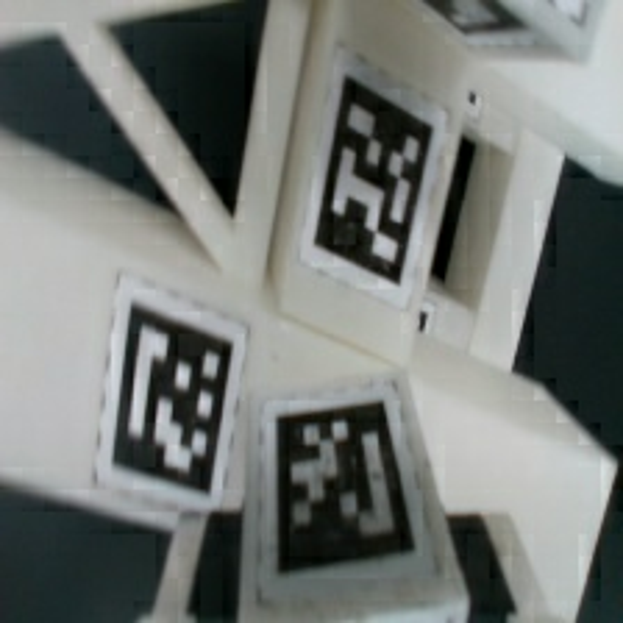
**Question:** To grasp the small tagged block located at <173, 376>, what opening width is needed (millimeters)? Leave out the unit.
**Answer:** 24

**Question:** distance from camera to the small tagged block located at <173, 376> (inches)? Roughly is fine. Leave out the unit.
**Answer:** 3

